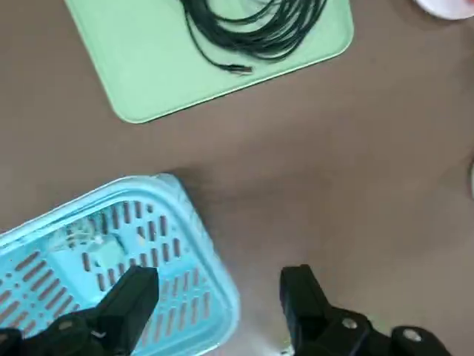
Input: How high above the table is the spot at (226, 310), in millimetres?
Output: 177 mm.
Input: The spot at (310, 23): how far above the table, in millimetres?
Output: 18 mm.
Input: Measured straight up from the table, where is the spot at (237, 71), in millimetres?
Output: 0 mm.
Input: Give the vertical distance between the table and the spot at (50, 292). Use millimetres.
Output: 47 mm.
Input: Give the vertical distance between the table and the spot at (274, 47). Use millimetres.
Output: 17 mm.
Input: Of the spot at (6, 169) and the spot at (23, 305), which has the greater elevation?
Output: The spot at (23, 305).
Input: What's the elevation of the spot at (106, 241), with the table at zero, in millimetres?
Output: 25 mm.
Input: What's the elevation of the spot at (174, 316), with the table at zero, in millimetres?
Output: 110 mm.
